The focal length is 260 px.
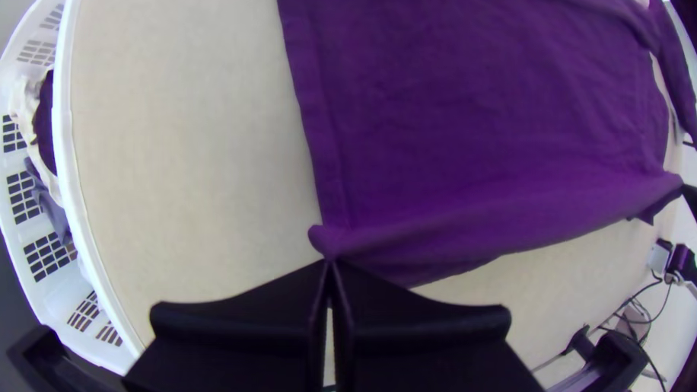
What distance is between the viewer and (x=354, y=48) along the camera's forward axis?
136 mm

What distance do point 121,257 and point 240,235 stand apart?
0.130m

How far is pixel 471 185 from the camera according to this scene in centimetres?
16.3

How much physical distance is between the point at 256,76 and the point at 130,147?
0.363 feet

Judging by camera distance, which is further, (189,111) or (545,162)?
(545,162)

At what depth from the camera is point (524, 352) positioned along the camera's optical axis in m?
0.232

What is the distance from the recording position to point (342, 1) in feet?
0.416

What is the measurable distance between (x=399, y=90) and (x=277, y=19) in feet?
0.291

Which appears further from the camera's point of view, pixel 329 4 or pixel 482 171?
pixel 482 171

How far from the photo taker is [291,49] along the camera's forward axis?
0.445 feet

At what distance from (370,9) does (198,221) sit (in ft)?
0.585

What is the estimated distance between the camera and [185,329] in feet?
0.113

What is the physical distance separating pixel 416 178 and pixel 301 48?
0.344 feet

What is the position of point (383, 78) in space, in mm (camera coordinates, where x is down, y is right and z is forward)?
(-69, 21, 142)

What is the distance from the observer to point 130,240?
0.159m

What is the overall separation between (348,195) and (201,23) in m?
0.153

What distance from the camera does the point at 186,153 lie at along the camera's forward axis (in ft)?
0.484

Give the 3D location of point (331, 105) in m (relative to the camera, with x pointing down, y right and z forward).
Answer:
(-0.052, -0.009, 0.145)

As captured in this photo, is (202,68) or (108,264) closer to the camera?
(202,68)

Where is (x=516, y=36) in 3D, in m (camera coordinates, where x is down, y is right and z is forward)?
(-0.116, 0.127, 0.138)

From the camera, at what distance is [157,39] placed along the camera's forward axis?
0.409 feet
